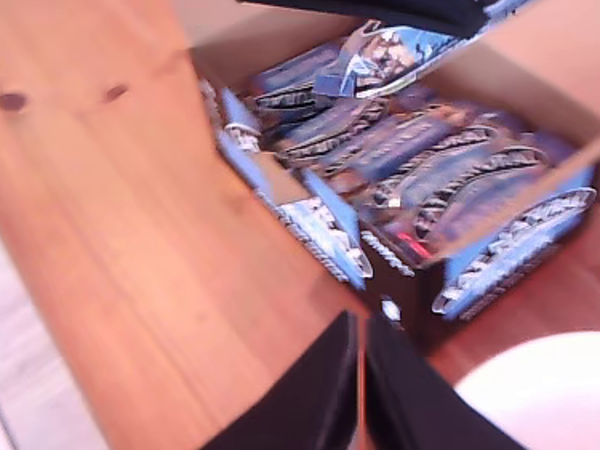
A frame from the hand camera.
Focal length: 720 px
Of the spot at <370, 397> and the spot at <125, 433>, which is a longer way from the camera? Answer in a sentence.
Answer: Comparing the spot at <370, 397> with the spot at <125, 433>, the object at greater depth is the spot at <125, 433>.
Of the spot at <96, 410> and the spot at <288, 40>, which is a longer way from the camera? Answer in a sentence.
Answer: Comparing the spot at <96, 410> with the spot at <288, 40>, the object at greater depth is the spot at <288, 40>.
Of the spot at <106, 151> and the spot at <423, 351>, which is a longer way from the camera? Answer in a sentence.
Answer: Comparing the spot at <106, 151> with the spot at <423, 351>, the object at greater depth is the spot at <106, 151>.
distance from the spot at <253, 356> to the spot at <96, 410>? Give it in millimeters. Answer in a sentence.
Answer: distance from the spot at <253, 356> to the spot at <96, 410> is roughly 89 mm
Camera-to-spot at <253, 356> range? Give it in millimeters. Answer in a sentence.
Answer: The spot at <253, 356> has a depth from the camera of 419 mm.
